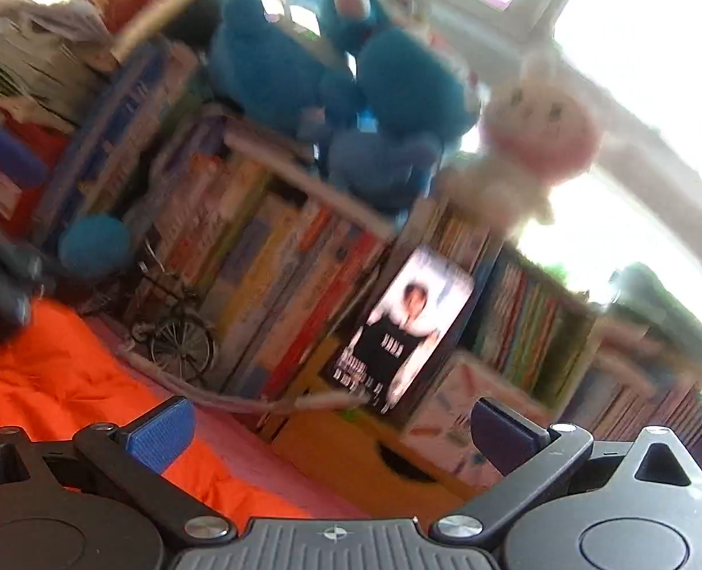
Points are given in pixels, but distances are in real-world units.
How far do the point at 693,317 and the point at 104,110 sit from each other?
0.714m

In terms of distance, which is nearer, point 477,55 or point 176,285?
point 176,285

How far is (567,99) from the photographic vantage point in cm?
42.2

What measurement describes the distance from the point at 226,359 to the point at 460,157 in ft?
1.050

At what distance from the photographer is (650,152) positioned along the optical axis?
1.573ft

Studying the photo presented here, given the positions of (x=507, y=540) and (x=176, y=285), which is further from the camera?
(x=176, y=285)

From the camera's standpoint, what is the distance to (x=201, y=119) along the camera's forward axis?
403mm

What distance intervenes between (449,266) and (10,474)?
1.281 feet

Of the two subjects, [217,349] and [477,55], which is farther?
[477,55]

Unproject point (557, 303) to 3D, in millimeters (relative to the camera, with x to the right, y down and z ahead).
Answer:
(215, 18, 418)

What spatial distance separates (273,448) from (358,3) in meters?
0.430

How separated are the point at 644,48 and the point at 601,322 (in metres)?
0.467

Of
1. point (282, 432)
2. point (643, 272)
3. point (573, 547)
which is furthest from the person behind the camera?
point (643, 272)

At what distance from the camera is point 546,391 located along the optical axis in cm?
41.1

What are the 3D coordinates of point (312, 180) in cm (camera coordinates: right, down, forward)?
(-3.5, -9.7, 39.9)

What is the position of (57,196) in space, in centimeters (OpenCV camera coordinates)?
(-31.8, -10.0, 39.0)

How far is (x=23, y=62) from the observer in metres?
0.323

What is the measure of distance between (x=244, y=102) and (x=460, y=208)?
0.798 feet

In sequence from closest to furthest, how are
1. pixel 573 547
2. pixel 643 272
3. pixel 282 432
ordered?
pixel 573 547 < pixel 282 432 < pixel 643 272

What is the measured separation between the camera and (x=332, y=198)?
1.302ft

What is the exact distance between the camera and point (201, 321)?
16.29 inches

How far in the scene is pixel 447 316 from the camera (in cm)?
40.3

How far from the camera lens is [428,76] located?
378mm
